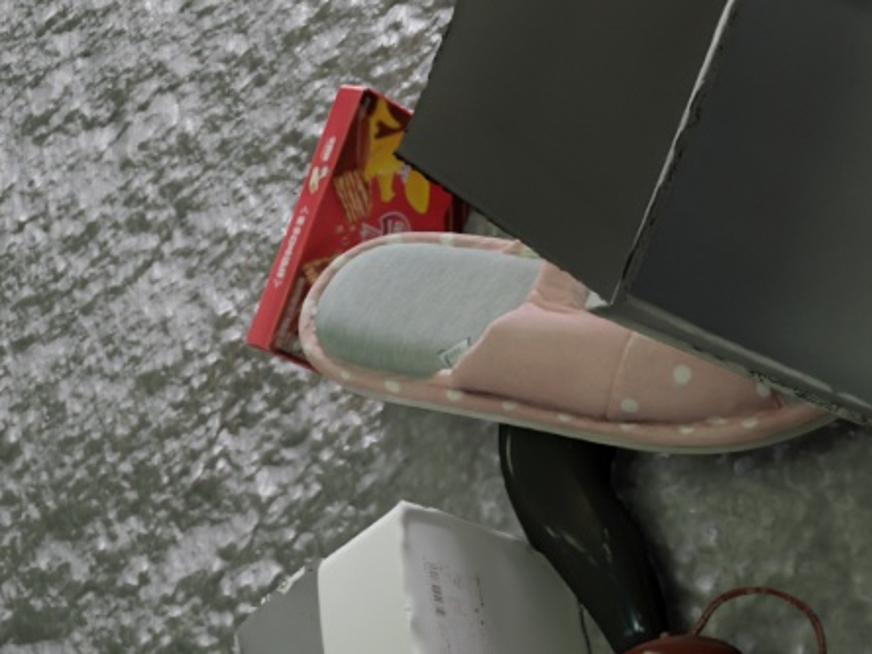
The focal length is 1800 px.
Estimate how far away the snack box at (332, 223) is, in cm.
87.1
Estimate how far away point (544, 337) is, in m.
0.712
